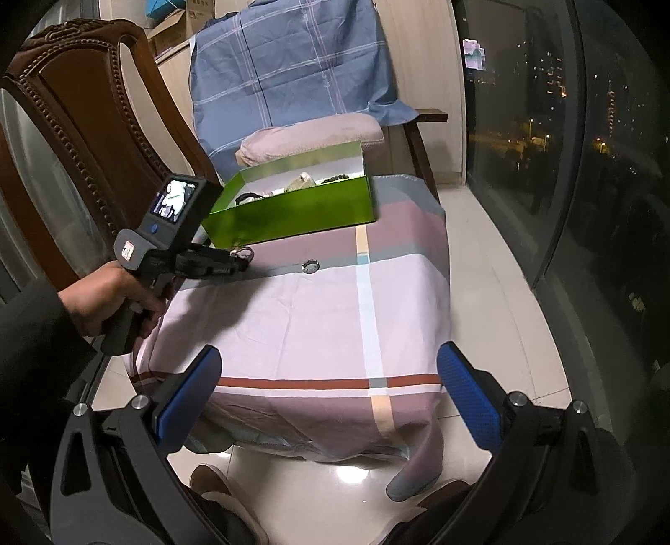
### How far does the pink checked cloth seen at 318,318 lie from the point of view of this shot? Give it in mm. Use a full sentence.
From the lens, the pink checked cloth seen at 318,318 is about 265 millimetres away.

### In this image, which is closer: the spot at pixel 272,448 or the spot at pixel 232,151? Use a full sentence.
Comparing how far the spot at pixel 272,448 and the spot at pixel 232,151 are from the camera, the nearer is the spot at pixel 272,448.

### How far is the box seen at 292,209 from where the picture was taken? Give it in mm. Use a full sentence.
In this image, the depth of the box seen at 292,209 is roughly 358 millimetres.

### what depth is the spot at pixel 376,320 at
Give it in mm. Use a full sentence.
Looking through the camera, the spot at pixel 376,320 is about 247 millimetres away.

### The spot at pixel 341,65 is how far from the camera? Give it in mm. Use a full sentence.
Looking through the camera, the spot at pixel 341,65 is about 860 millimetres away.

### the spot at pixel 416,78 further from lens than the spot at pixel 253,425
Yes

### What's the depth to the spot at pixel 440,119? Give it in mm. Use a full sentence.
Looking through the camera, the spot at pixel 440,119 is about 834 millimetres away.

